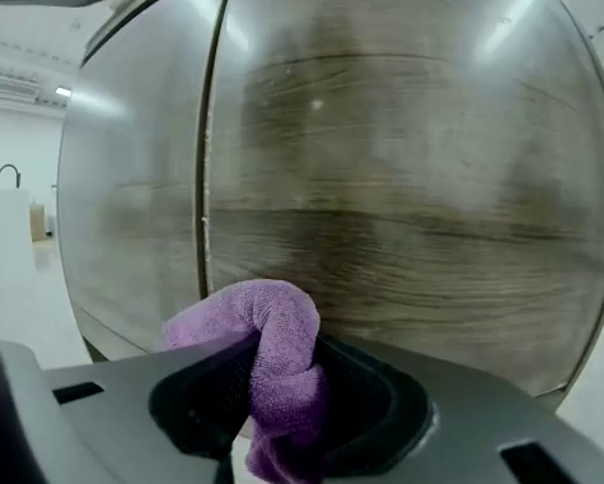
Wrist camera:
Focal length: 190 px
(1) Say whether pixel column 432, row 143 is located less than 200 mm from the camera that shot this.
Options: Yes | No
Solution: Yes
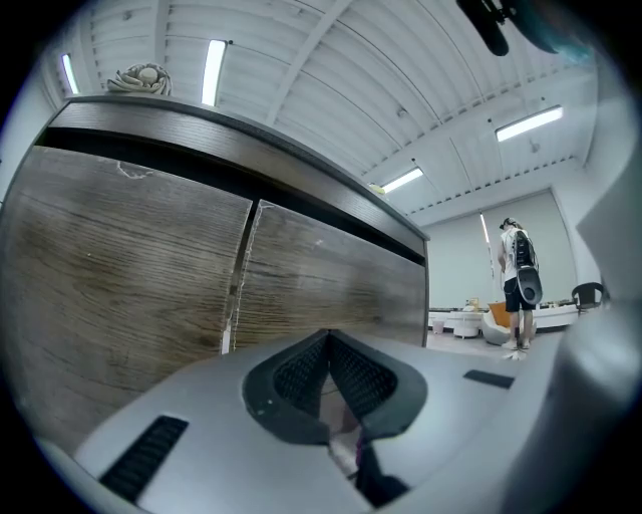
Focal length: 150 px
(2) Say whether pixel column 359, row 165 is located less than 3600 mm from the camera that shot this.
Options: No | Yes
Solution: Yes
